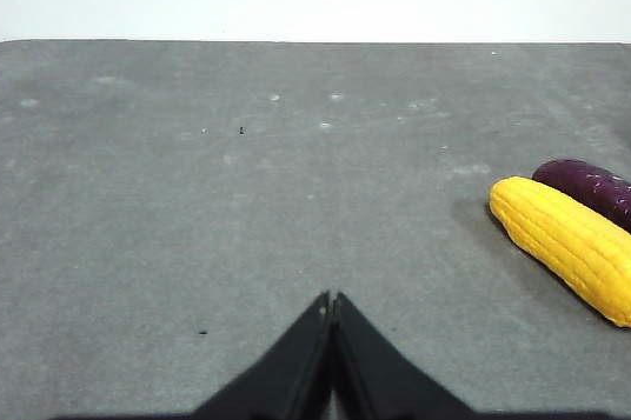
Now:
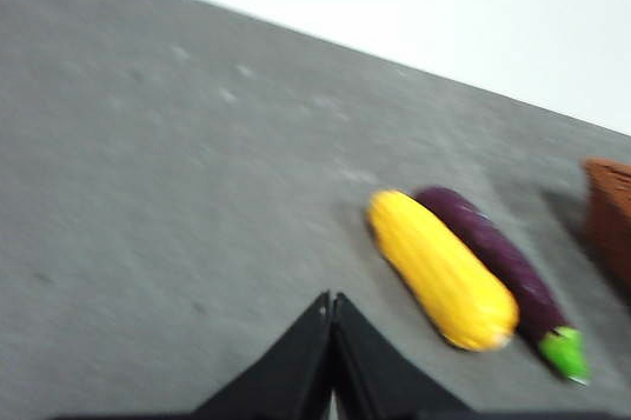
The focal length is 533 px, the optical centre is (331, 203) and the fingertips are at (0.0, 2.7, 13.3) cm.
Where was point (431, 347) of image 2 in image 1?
[591, 332]
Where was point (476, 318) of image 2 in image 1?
out of view
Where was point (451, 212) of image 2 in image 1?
[579, 183]
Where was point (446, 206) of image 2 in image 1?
[571, 178]
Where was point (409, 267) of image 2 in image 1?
[548, 252]
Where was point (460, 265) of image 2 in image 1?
[601, 238]
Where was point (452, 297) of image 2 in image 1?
[601, 274]
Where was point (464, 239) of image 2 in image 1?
[599, 209]
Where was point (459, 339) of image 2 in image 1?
[622, 318]
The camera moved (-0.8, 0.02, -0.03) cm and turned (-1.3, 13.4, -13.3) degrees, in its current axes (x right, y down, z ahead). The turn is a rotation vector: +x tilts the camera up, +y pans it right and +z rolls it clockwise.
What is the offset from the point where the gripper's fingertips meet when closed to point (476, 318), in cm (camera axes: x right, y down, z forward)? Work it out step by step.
Same point in image 1: out of view, so can't triangulate
Depth by eye ≈ 29.7 cm
Right of the camera = (x - centre x) · depth / focal length = (476 - 331) · 29.7 / 533 = 8.1 cm
Down from the camera = (y - centre y) · depth / focal length = (318 - 203) · 29.7 / 533 = 6.4 cm
Offset = (right, down, depth) - fingertips = (8.1, 6.4, 29.7) - (0.0, 2.7, 13.3) = (8.1, 3.7, 16.4) cm
Is that point where the fingertips would close? no
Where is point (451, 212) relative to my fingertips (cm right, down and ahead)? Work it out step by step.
Same point in image 1: (579, 183)
Lens distortion: small, but the shift is too small to rely on once the turn is undone
Depth by eye ≈ 37.9 cm
Right of the camera = (x - centre x) · depth / focal length = (451 - 331) · 37.9 / 533 = 8.5 cm
Down from the camera = (y - centre y) · depth / focal length = (212 - 203) · 37.9 / 533 = 0.6 cm
Offset = (right, down, depth) - fingertips = (8.5, 0.6, 37.9) - (0.0, 2.7, 13.3) = (8.5, -2.1, 24.6) cm
Is that point where the fingertips would close? no
